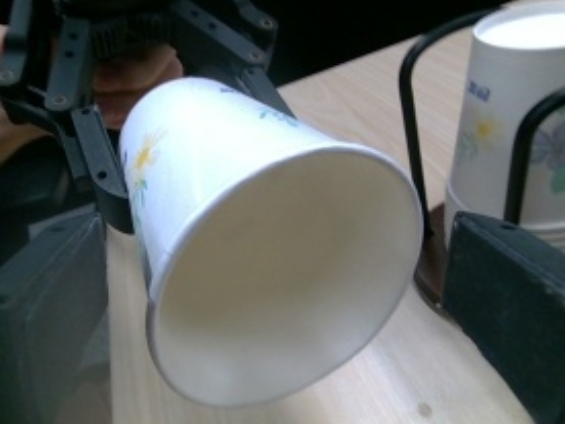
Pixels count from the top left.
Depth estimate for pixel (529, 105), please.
18.3 cm.
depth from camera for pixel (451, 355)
23.0 cm.
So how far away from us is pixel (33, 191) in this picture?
36.4 cm.
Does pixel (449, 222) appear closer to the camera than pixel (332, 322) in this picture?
No.
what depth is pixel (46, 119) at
14.6 cm.
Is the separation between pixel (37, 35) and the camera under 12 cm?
No.
